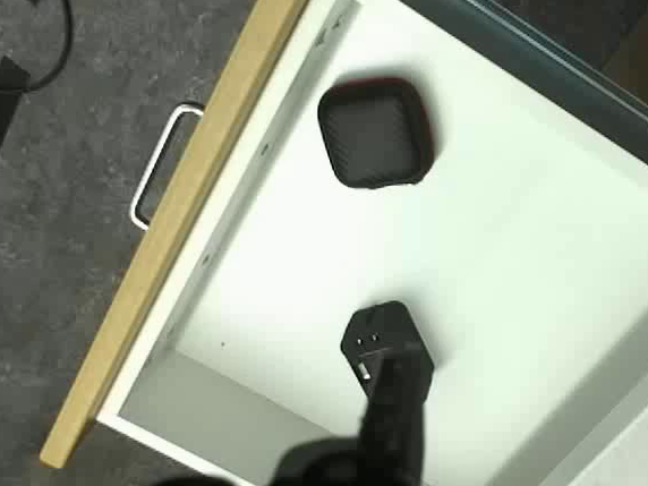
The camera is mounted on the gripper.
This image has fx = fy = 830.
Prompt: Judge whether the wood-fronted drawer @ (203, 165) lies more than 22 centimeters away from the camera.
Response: yes

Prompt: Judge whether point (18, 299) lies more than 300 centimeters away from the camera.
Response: no

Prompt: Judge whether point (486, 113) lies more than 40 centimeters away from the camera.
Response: yes

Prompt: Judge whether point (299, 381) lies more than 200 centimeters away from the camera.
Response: no

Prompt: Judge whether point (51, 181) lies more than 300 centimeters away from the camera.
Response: no

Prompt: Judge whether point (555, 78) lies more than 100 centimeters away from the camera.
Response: no

